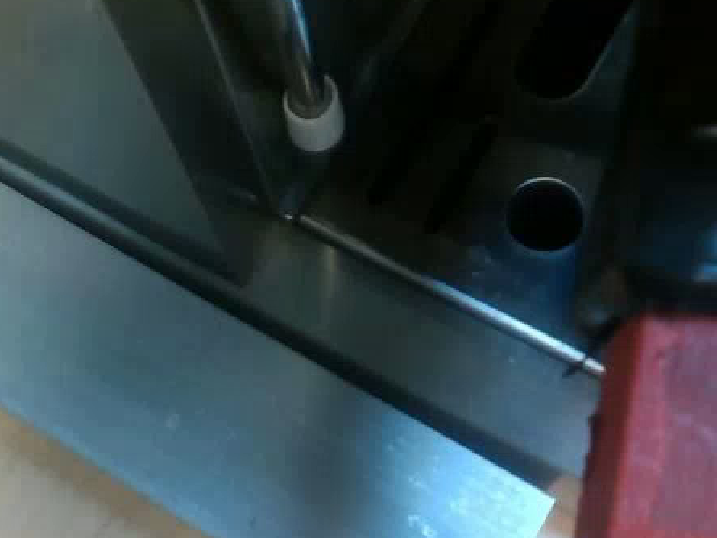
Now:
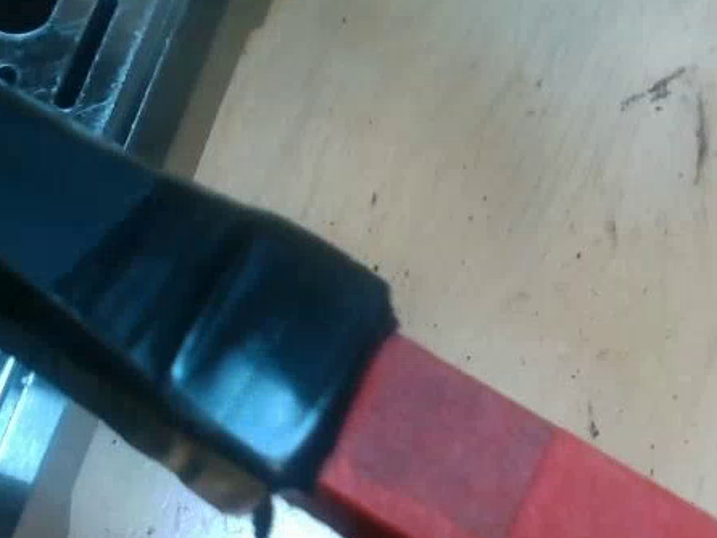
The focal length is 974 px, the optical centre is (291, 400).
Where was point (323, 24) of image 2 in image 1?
out of view
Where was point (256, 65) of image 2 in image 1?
out of view
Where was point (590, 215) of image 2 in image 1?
out of view
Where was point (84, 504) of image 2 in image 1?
out of view
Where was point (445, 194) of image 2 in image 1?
out of view
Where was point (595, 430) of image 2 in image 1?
out of view
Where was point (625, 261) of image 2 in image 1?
out of view
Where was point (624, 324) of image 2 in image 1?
out of view
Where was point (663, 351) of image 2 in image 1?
out of view
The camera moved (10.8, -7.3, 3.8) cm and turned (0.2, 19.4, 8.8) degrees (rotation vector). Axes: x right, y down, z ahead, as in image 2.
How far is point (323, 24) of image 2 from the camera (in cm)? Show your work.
Same point in image 1: out of view, so can't triangulate
Depth ~ 33.8 cm
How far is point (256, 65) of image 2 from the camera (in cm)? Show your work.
Same point in image 1: out of view, so can't triangulate
Depth ~ 32.9 cm
